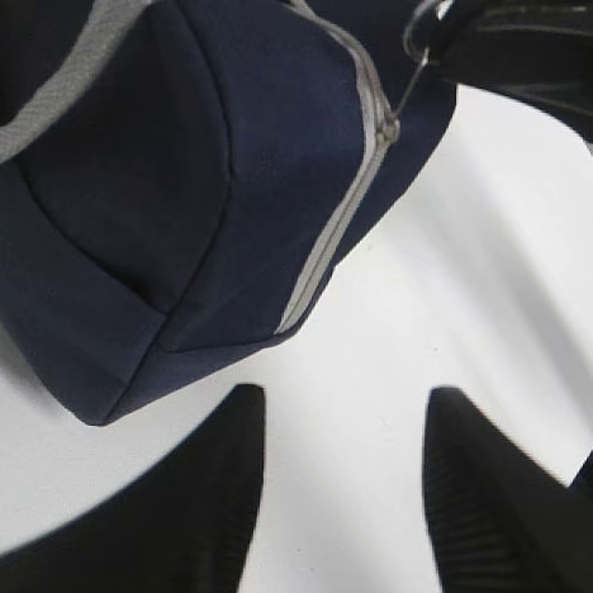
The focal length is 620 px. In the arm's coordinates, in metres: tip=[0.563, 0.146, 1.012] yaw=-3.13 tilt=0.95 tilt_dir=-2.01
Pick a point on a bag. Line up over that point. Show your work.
Bag: at (126, 190)
Going straight down, the gripper lands at: (86, 530)
Error right in the image ≈ -0.038 m (measured in the arm's xy plane; from this camera angle, the point appears right of the landing spot)
Error up in the image ≈ 0.090 m
Image right, in the arm's axes = (cos(yaw), sin(yaw)) = (cos(-3.13), sin(-3.13)) = (-1.000, -0.012)
Image up, in the arm's axes = (-sin(yaw), cos(yaw)) = (0.012, -1.000)
Move = error right · image right + error up · image up = -0.038 · (-1.000, -0.012) + 0.090 · (0.012, -1.000) = (0.039, -0.090) m
Target = tip + move = (0.563, 0.146) + (0.039, -0.090) = (0.602, 0.056) m
Length of the move = √(0.039² + (-0.090)²) = 0.098 m
Lined up before moving (within 0.02 m)? 0.098 ≥ 0.02, so no
